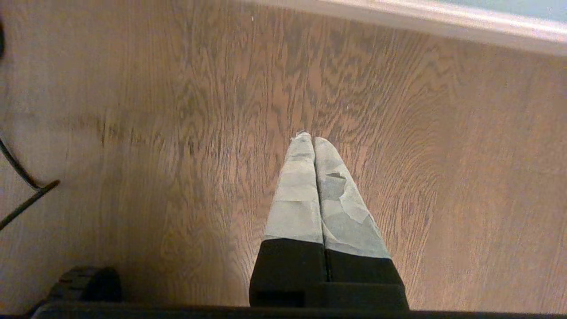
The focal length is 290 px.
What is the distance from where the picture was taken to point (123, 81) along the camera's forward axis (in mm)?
529

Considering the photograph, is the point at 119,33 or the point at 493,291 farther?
the point at 493,291

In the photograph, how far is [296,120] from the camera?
547 mm

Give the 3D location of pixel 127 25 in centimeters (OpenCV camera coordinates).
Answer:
(-28.7, -24.8, 51.6)

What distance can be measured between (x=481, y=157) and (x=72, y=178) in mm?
813

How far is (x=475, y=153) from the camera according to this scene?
569 mm

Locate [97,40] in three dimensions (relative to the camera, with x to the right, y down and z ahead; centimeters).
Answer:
(-34.4, -22.3, 51.8)

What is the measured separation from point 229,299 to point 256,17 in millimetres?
561

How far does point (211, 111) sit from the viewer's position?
54.0 cm

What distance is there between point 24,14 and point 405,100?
0.720 meters

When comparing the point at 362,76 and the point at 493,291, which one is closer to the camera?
the point at 362,76

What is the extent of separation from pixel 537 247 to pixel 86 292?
0.889 metres

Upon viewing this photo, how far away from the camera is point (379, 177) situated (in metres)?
0.569

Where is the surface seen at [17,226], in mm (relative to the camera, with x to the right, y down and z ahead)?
(-527, 129, 558)

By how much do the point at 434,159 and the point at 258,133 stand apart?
0.355 m

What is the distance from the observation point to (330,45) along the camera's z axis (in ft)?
1.736

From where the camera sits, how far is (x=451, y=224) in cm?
58.8

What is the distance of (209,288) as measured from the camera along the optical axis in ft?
1.927

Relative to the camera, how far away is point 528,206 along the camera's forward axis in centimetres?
58.9

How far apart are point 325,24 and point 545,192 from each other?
57.2 cm

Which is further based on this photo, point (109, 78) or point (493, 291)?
point (493, 291)
